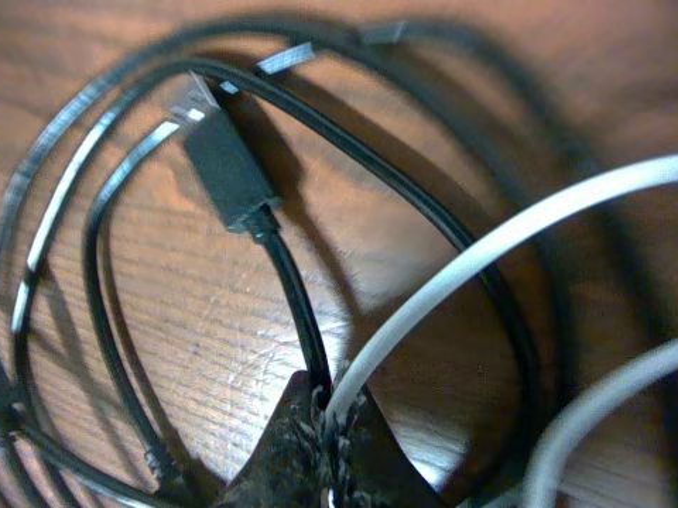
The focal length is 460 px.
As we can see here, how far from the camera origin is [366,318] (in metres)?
0.103

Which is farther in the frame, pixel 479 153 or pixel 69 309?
pixel 69 309

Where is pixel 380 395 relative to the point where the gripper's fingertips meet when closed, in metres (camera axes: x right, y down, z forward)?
(0.014, -0.003, 0.008)

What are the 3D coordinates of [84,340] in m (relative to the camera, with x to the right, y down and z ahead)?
(-0.078, 0.027, 0.136)

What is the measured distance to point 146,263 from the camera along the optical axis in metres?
0.125

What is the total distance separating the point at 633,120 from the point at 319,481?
8.0 centimetres

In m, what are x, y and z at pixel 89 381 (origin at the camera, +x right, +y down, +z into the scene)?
(-0.076, 0.039, 0.136)

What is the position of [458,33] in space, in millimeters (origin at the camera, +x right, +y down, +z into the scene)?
(24, -44, 93)

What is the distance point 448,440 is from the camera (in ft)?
0.321

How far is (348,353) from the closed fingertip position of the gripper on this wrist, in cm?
1.7

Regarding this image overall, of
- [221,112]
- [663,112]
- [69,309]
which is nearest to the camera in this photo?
[663,112]

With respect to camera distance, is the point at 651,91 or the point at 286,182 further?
the point at 286,182

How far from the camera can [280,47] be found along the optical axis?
0.350ft

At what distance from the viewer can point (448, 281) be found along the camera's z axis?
0.091m

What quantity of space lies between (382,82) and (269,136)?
29 millimetres

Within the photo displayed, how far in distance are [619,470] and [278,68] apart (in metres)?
0.108

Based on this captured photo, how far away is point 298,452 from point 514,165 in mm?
66

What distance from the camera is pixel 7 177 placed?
0.145m

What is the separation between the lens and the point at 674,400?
0.083 metres

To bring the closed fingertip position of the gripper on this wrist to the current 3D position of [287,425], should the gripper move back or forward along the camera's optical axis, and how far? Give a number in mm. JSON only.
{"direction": "back", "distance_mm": 17}

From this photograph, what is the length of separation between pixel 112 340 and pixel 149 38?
0.085 m

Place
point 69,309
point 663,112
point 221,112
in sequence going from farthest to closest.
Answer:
point 69,309 > point 221,112 > point 663,112

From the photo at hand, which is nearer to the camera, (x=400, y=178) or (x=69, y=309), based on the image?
(x=400, y=178)

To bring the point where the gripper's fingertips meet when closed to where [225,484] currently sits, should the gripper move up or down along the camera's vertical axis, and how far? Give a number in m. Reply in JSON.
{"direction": "down", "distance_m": 0.027}

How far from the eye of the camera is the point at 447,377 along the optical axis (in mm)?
97

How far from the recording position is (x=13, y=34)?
0.459 feet

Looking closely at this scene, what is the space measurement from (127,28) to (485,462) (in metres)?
0.140
